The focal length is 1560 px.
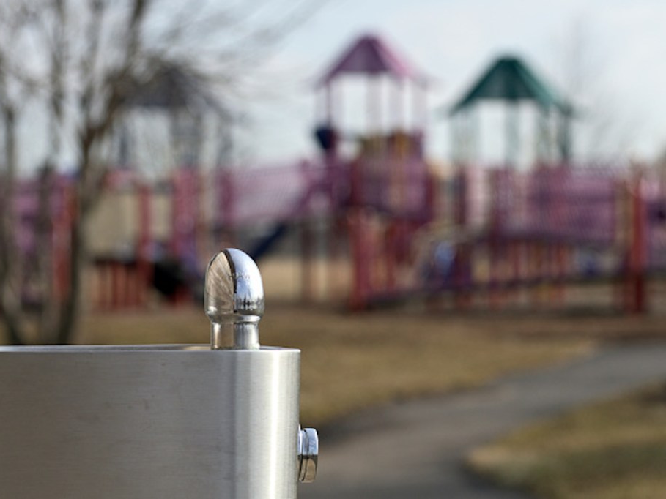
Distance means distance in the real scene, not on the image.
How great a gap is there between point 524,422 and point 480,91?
2224cm

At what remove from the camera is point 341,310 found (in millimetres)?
25469

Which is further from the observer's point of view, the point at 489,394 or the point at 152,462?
the point at 489,394

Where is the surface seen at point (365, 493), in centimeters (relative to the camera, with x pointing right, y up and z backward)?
(18, -130, -833)

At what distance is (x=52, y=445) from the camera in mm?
2121

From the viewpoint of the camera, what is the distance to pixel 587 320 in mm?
21433

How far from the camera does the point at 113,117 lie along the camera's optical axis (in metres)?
12.8

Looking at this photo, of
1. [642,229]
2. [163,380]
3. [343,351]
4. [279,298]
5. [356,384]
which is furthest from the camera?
[279,298]

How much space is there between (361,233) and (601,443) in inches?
637

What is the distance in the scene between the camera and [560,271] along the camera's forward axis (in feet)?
84.3

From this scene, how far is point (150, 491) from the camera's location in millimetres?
2139

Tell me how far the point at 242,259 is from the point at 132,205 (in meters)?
25.2

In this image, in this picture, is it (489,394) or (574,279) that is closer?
(489,394)

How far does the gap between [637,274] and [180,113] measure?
8.64 meters

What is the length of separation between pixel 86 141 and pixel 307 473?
10.9 m

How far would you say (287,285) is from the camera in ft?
121

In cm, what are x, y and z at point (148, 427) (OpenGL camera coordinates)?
(-25, -24, -214)

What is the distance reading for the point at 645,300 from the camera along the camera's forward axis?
23.4 m

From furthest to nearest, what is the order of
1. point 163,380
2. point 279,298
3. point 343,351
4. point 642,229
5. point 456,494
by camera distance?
point 279,298, point 642,229, point 343,351, point 456,494, point 163,380

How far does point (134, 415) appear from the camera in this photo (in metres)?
2.13

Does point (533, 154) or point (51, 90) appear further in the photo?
point (533, 154)

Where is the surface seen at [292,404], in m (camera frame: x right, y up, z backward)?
(-0.06, -0.22, -2.27)

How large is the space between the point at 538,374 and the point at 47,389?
12627mm
